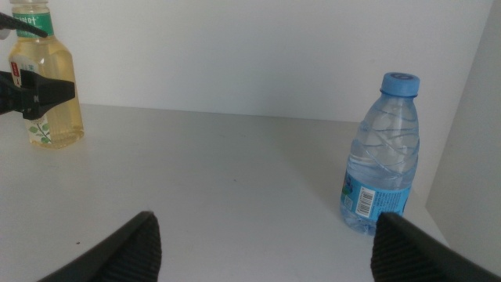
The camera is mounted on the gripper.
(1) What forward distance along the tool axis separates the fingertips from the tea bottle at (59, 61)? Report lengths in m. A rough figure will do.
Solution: ~0.36 metres
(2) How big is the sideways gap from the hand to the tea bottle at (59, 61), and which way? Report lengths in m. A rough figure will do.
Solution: left by 0.25 metres
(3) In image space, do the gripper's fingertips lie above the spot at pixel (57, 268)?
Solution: yes
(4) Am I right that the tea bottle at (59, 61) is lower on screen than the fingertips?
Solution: no
